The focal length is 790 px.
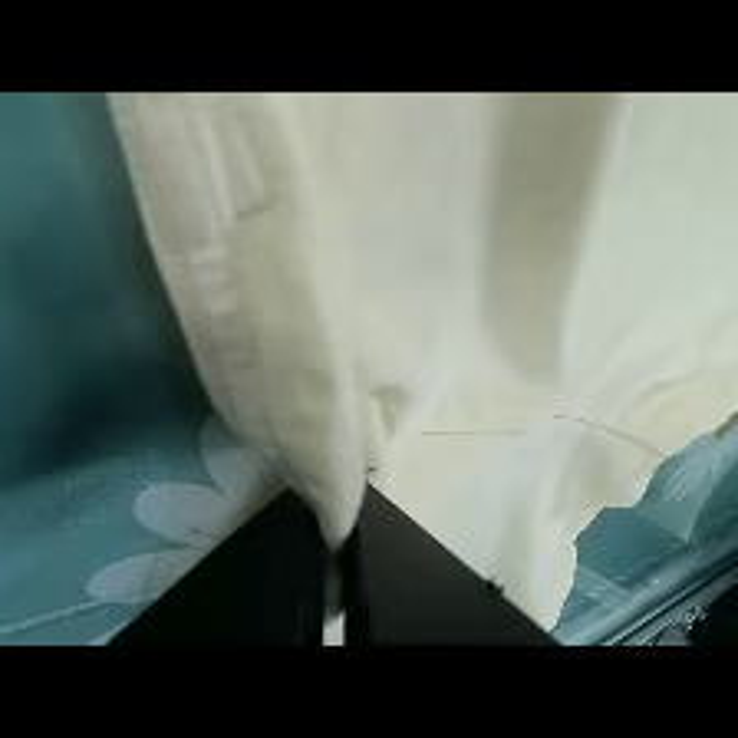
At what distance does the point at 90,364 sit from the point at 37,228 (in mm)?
27

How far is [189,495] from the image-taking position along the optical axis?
0.17m

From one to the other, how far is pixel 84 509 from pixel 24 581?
0.060 ft

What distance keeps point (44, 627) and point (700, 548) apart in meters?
0.49

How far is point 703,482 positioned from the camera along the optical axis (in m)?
0.45

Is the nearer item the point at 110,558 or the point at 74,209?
the point at 74,209

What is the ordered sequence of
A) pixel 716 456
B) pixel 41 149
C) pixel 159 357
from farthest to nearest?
1. pixel 716 456
2. pixel 159 357
3. pixel 41 149

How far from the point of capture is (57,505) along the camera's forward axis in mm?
147

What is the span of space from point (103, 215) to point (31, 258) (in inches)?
0.50

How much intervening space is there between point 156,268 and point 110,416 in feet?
0.10

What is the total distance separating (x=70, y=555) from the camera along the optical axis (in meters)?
0.16

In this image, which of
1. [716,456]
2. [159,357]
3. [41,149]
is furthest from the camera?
[716,456]

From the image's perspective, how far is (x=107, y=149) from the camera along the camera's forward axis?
0.12 m

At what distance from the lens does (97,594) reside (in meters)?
0.17

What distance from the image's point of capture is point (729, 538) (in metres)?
0.59

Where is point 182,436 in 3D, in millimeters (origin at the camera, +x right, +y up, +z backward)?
(-32, -11, -158)

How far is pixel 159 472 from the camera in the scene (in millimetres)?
159

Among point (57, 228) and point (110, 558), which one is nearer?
point (57, 228)

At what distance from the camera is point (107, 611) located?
0.17 m

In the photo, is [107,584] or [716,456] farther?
[716,456]

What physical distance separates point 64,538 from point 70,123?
0.262ft

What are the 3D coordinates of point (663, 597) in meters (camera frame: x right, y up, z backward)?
(0.222, -0.151, -0.550)

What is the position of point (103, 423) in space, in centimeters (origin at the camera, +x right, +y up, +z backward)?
(-4.3, -0.8, -14.3)
